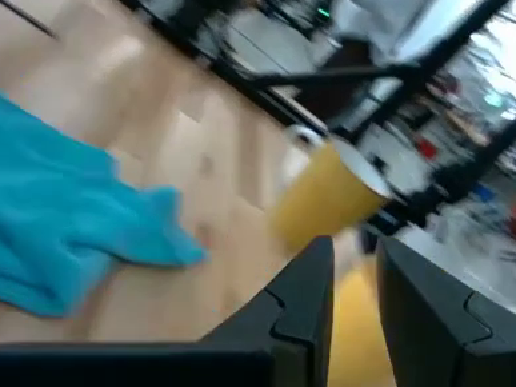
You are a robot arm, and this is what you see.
Prompt: I need to center on the blue cloth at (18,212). Shift left or right?
Options: left | right
Response: left

Prompt: how much further does the gripper need to advance to be level with the blue cloth
Options: 275 millimeters | 190 millimeters | 131 millimeters | 399 millimeters
Response: 131 millimeters

